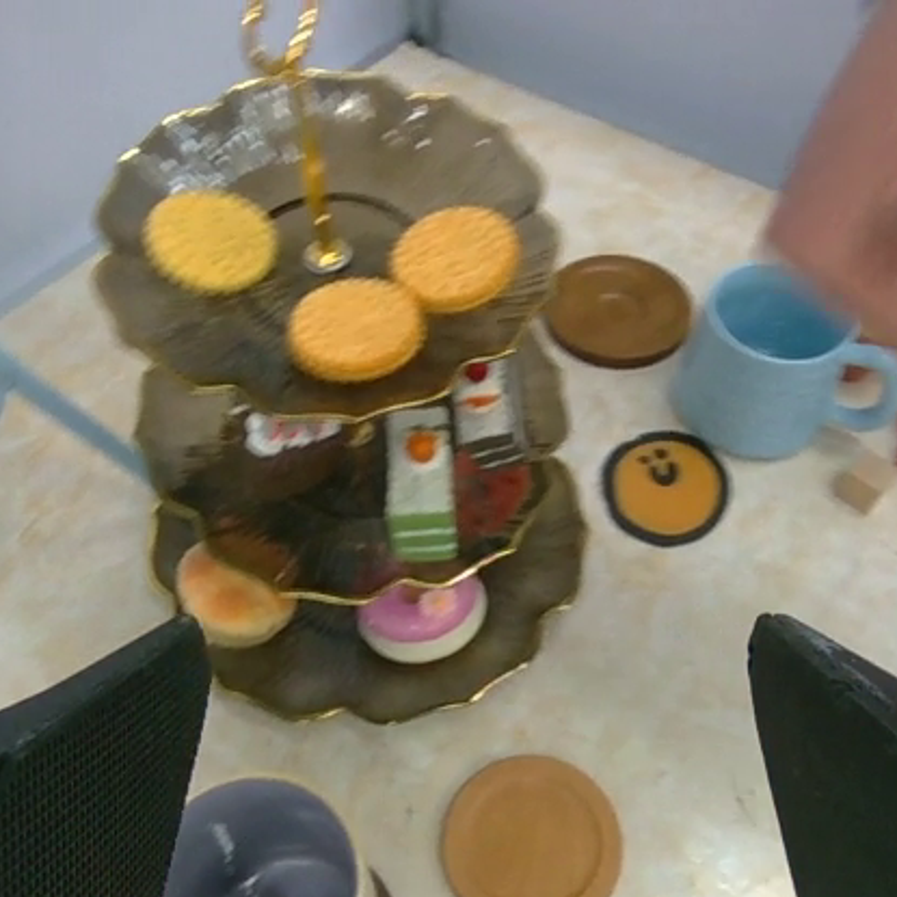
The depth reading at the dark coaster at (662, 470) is twenty-four inches.
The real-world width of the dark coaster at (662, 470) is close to three inches.
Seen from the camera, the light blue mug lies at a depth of twenty-three inches.
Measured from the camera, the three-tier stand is fifteen inches away.
